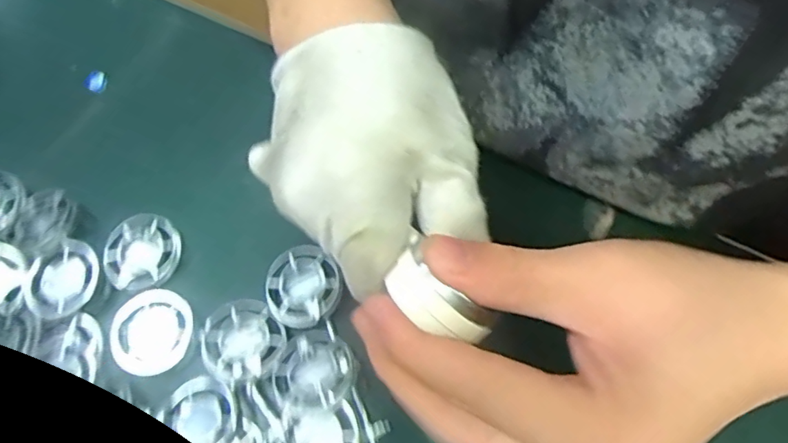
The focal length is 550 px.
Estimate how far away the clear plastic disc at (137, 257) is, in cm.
29.6
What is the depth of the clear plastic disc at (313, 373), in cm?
25.7
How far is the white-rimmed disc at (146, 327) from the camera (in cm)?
27.4
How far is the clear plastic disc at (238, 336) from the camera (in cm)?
26.6
